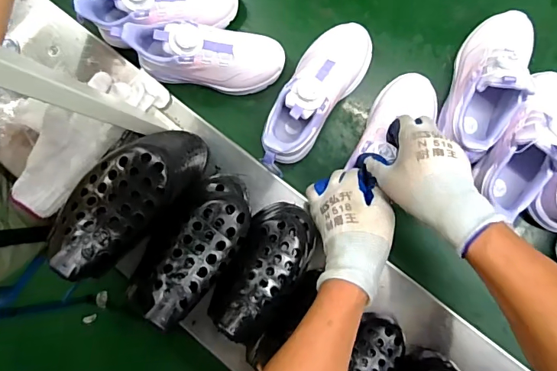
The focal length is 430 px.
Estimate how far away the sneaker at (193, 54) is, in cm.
60.3
